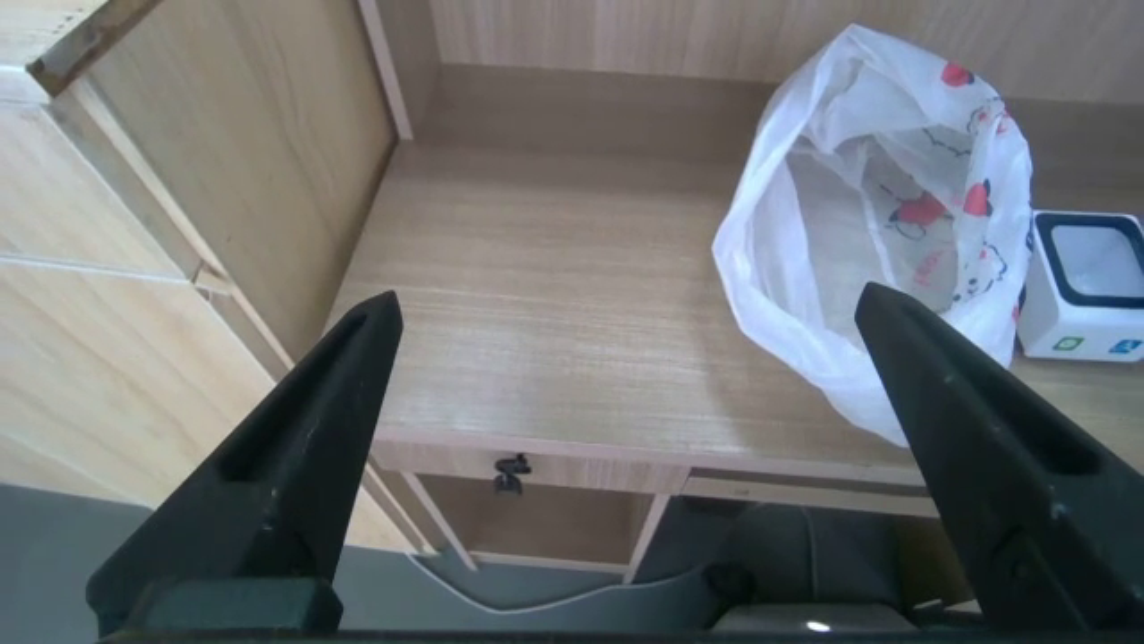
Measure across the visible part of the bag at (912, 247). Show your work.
Real span ~ 21.1 cm
Endpoints: (743, 174), (1018, 294)
Span in pixels = sqrt((1018 - 743)**2 + (294 - 174)**2) = 300 px
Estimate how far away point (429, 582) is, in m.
1.054
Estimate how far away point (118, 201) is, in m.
0.328
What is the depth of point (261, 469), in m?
0.086
